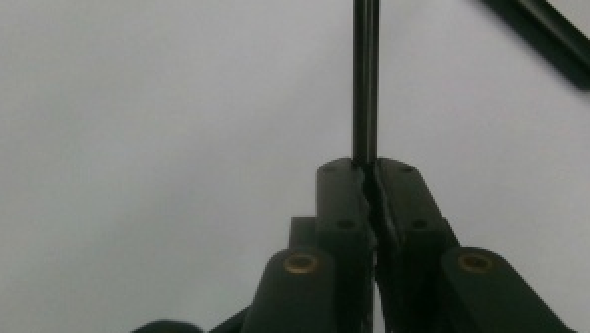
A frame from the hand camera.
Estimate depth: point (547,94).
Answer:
190 millimeters, roughly.
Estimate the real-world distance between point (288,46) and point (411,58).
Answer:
I'd say 55 millimeters.
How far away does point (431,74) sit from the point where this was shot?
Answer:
About 187 millimeters.
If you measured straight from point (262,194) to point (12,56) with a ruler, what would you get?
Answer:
Straight line: 108 millimeters.
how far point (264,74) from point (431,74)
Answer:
Straight line: 73 millimeters.
